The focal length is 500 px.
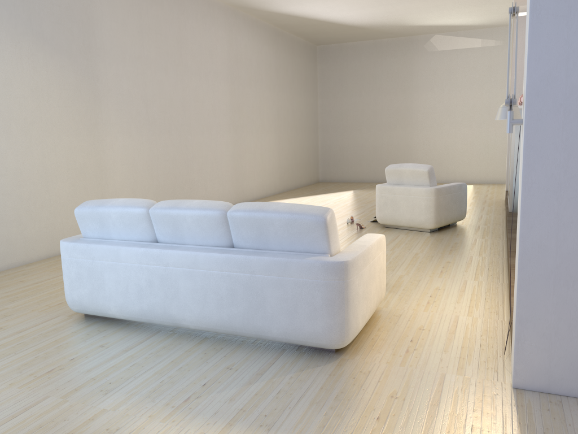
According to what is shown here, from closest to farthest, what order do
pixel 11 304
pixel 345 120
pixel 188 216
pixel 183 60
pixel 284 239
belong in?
pixel 284 239
pixel 188 216
pixel 11 304
pixel 183 60
pixel 345 120

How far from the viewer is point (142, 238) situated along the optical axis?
3.35 m

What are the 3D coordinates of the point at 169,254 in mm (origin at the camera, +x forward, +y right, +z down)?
(3121, -744, 234)

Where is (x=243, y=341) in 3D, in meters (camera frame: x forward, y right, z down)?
(3.10, -0.28, 0.77)

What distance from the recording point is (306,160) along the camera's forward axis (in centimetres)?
1269

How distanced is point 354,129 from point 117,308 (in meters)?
10.6

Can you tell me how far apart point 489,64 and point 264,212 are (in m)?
10.6

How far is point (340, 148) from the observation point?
13.3 m

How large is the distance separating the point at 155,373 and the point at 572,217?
2208mm

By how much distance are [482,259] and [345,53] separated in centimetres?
920

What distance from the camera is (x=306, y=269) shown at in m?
2.77

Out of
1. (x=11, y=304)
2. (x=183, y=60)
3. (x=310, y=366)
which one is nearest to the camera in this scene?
(x=310, y=366)

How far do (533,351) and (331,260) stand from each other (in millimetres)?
1074

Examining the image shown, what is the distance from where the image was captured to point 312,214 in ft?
9.21

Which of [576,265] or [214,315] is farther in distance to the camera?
[214,315]

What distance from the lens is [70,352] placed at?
3.01m

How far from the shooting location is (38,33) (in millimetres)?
5292

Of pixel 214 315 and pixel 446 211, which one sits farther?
pixel 446 211

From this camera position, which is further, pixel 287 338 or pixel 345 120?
pixel 345 120

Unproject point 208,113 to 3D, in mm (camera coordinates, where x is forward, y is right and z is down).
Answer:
(8397, -1359, -1728)

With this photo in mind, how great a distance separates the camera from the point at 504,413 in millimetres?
2224

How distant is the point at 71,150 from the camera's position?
5757 millimetres

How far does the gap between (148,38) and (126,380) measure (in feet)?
18.1
